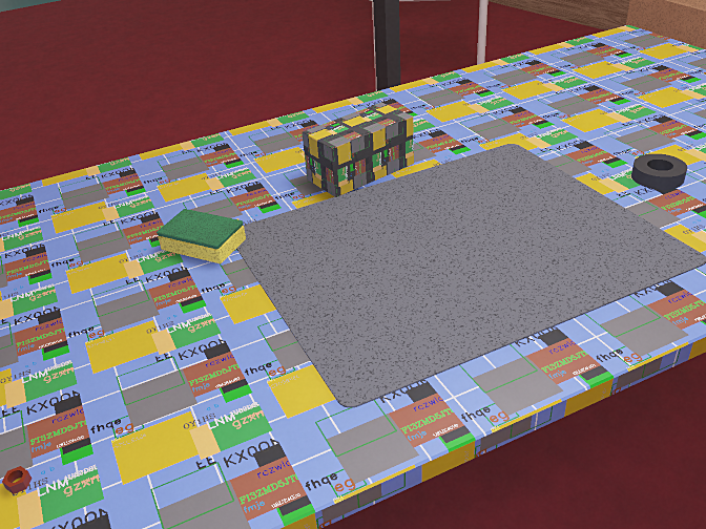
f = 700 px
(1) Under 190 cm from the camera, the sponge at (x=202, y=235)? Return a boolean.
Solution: true
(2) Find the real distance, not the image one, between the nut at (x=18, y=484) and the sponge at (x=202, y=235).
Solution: 35.9 cm
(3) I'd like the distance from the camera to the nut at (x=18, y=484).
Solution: 58.5 cm
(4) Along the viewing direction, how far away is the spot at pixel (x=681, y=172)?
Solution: 92.0 cm
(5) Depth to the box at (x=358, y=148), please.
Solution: 94.2 cm
